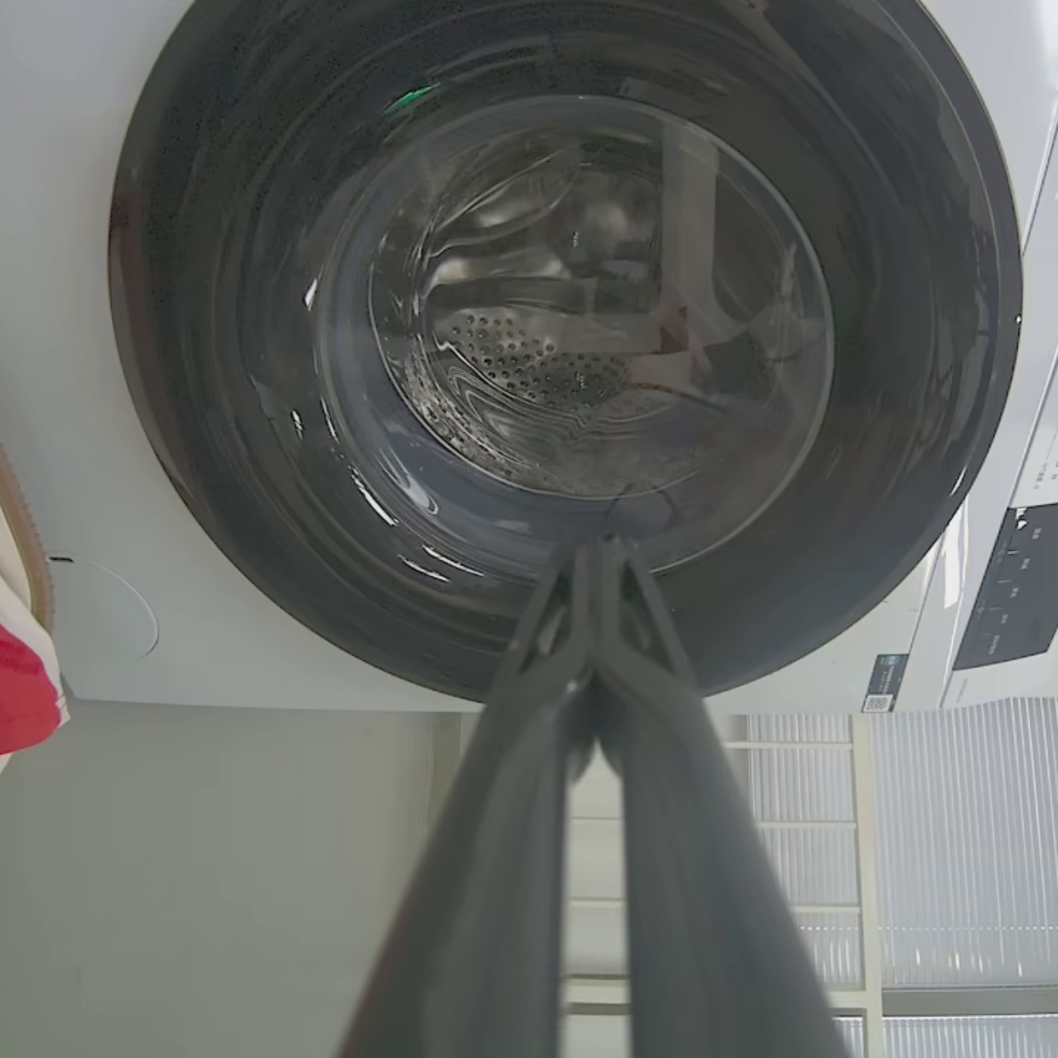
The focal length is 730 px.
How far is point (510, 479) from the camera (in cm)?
53.3
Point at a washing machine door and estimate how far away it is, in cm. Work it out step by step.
Location: (246, 295)
Opposite edges: (118, 349), (1013, 349)
Size in pixels = 1013 - 118 = 895 px
Actual size ≈ 48.3 cm
Distance from the camera = focal length * actual size / size in pixels = 730 * 48.3 / 895 = 39.4 cm
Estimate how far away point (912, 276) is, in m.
0.37
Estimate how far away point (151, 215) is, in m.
0.36
